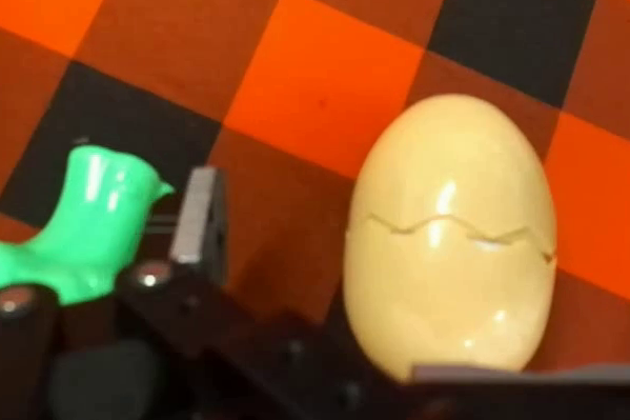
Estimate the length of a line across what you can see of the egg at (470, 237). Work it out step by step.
Physical span ≈ 4.4 cm
Opposite edges: (345, 237), (556, 237)
Apparent span = 556 − 345 = 211 px
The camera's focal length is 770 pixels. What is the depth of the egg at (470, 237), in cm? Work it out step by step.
Depth = focal length × physical span / apparent span = 770 × 4.4 / 211 = 16.1 cm
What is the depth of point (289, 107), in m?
0.201
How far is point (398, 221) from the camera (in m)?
0.159
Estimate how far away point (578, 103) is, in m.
0.215
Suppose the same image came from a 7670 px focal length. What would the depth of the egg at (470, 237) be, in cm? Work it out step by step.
Depth = focal length × physical span / apparent span = 7670 × 4.4 / 211 = 159.9 cm
